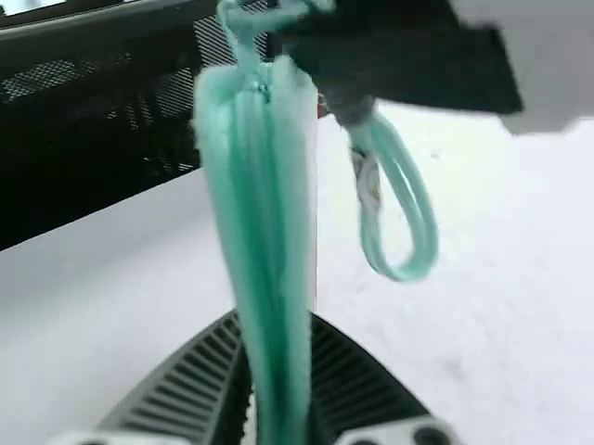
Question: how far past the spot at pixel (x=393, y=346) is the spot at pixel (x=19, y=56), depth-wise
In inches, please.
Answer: 4

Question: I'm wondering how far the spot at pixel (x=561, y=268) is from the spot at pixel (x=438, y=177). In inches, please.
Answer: 5

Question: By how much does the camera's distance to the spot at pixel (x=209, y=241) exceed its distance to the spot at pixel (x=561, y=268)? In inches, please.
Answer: 2

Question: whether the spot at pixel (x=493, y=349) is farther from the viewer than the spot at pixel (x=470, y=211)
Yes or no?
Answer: no

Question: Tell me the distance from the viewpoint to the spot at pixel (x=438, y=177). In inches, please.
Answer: 16

